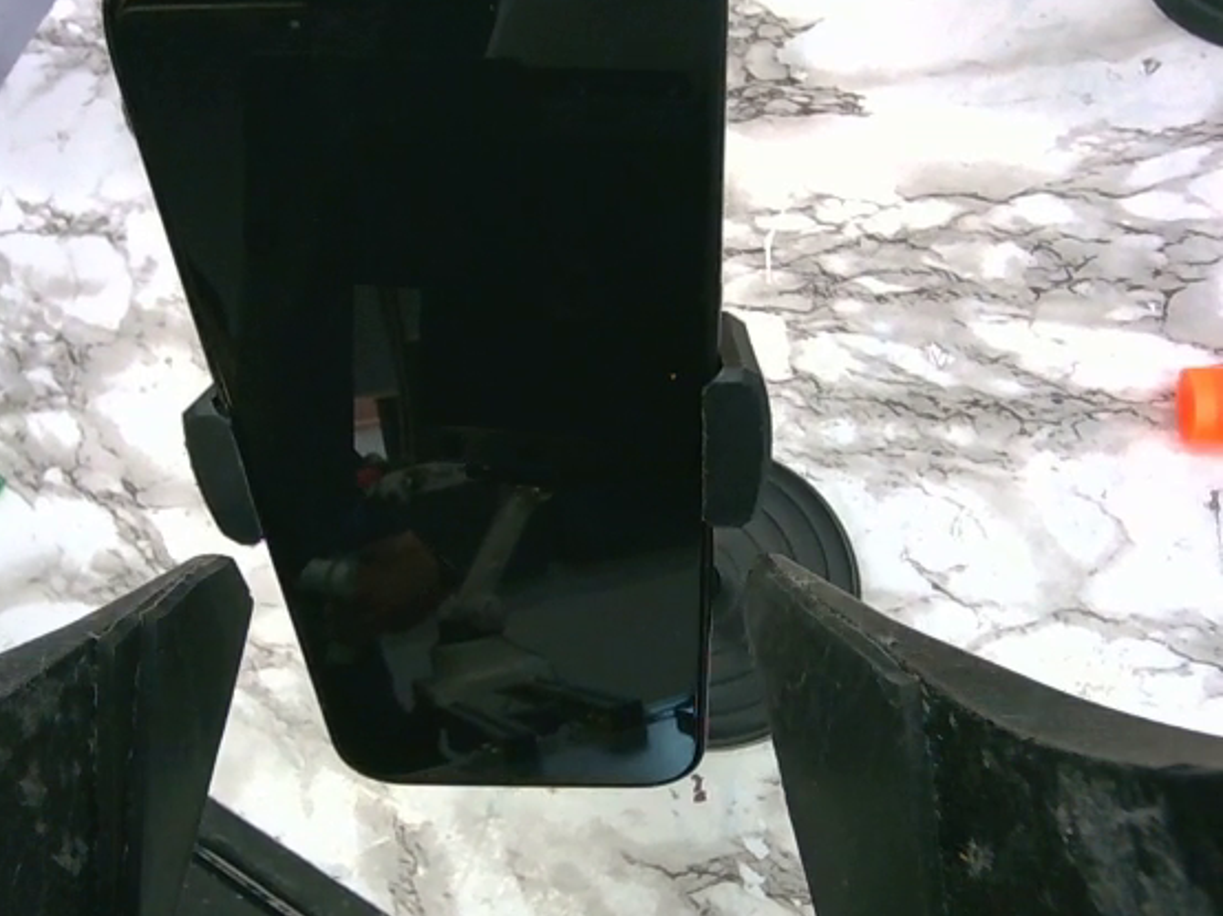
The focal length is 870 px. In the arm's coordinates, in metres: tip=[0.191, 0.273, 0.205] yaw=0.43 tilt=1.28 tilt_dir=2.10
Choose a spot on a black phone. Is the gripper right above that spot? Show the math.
Black phone: at (431, 151)
Going straight down, the gripper lands at: (489, 581)
Gap right in the image ~ 0.016 m (as if seen from straight overhead; perspective puts the point's pixel left of the landing spot)
Gap up in the image ~ 0.035 m
Image right, in the arm's axes = (cos(yaw), sin(yaw)) = (cos(0.43), sin(0.43)) = (0.909, 0.417)
Image up, in the arm's axes = (-sin(yaw), cos(yaw)) = (-0.417, 0.909)
Move = gap right * image right + gap up * image up = 0.016 * (0.909, 0.417) + 0.035 * (-0.417, 0.909) = (0.000, 0.038) m
Goal = tip + move = (0.191, 0.273) + (0.000, 0.038) = (0.191, 0.311) m
Distance to move = sqrt(0.000**2 + 0.038**2) = 0.038 m
Lined up (within 0.02 m)? 0.038 >= 0.02, so no
